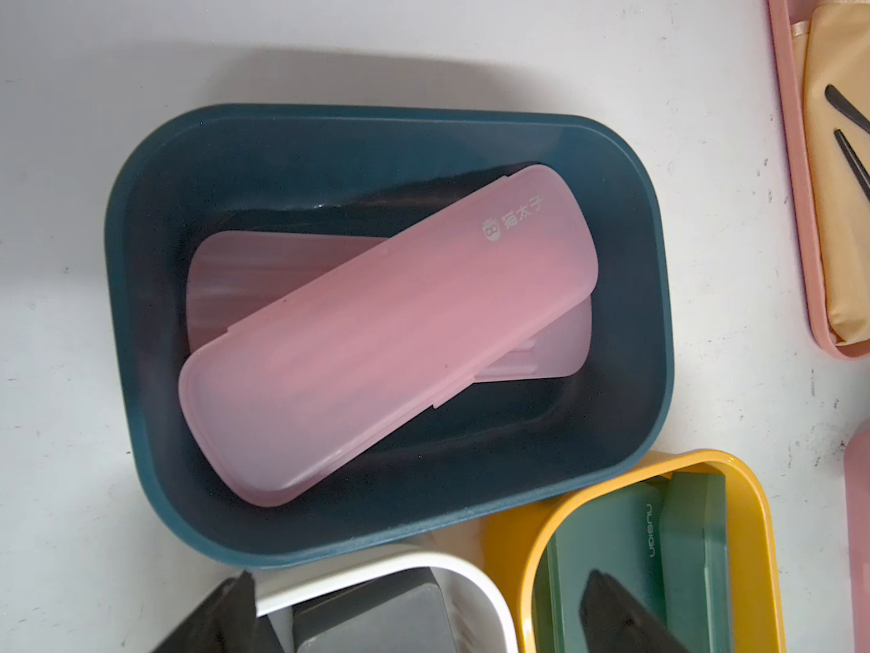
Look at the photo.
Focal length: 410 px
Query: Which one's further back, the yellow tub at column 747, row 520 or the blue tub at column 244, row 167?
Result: The farther one is the yellow tub.
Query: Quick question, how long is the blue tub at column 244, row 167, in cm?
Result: I'd say 24.5 cm.
